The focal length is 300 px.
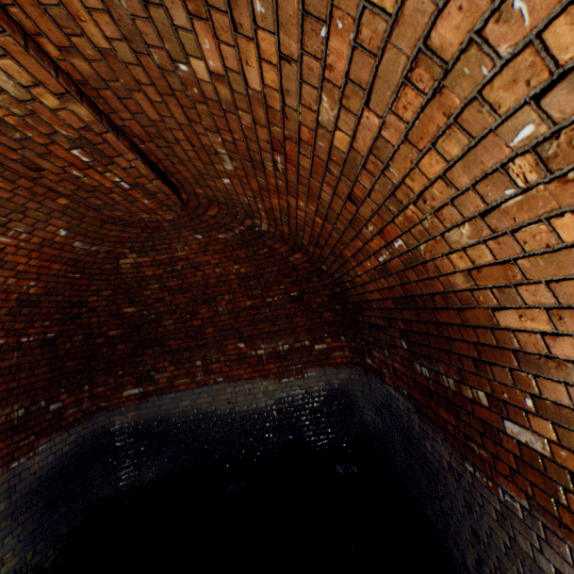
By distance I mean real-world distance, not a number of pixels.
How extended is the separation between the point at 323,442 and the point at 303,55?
561 cm

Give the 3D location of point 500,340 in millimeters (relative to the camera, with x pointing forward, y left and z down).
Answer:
(1293, -913, 229)

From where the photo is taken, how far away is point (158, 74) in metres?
1.50

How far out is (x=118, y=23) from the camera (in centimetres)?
124

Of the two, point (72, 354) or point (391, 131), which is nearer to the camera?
point (391, 131)

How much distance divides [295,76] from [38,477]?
17.6 ft

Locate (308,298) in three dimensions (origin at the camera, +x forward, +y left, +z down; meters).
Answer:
(5.22, -0.38, 0.20)

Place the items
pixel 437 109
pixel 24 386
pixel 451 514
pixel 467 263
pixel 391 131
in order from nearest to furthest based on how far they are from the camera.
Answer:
pixel 437 109, pixel 391 131, pixel 467 263, pixel 451 514, pixel 24 386

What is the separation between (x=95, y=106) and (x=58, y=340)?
12.4 ft

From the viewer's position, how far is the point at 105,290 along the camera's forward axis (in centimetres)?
462

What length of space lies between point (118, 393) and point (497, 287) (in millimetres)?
5901

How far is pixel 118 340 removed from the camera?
5.24 meters

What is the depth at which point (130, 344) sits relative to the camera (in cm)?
535

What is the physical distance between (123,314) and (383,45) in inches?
211

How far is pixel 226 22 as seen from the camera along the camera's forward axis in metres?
1.07

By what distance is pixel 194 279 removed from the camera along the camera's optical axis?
16.2ft

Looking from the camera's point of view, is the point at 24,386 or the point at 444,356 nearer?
the point at 444,356

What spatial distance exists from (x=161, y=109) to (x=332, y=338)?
14.1ft

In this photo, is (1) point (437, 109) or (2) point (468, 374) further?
(2) point (468, 374)

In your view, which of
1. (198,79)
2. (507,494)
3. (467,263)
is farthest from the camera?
(507,494)

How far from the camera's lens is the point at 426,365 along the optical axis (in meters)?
2.25

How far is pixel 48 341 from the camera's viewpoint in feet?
13.5

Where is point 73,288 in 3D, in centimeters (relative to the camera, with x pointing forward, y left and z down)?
(412, 292, 3)
